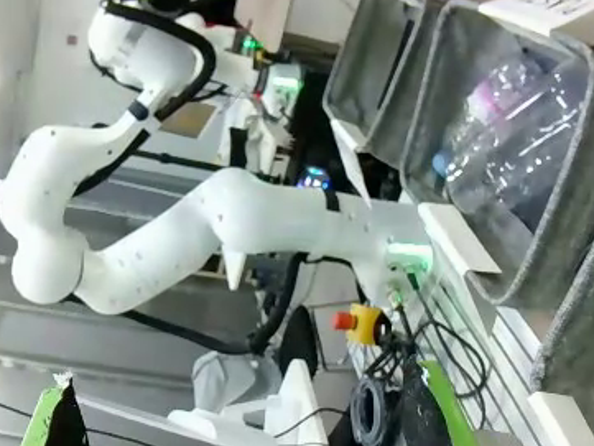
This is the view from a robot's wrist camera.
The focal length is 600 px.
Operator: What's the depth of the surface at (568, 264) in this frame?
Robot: about 0.447 meters
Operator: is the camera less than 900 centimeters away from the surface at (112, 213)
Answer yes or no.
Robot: yes
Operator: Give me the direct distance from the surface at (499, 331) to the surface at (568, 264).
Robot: about 0.392 meters
